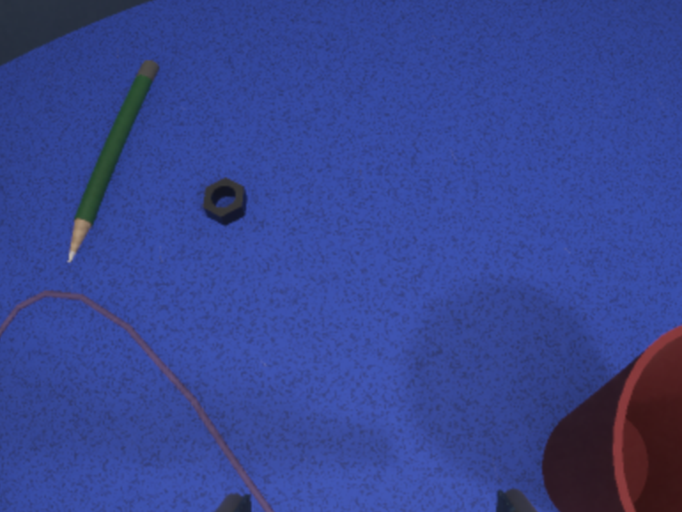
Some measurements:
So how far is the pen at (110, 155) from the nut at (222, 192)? Looks like 0.069 metres.
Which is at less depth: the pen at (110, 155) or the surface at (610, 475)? The surface at (610, 475) is closest.
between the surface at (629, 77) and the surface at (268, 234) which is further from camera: The surface at (629, 77), by depth.
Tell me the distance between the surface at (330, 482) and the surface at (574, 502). Estimated: 0.099 metres.
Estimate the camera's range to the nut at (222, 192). 0.260 metres, roughly.
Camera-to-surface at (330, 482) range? The depth is 0.207 metres.
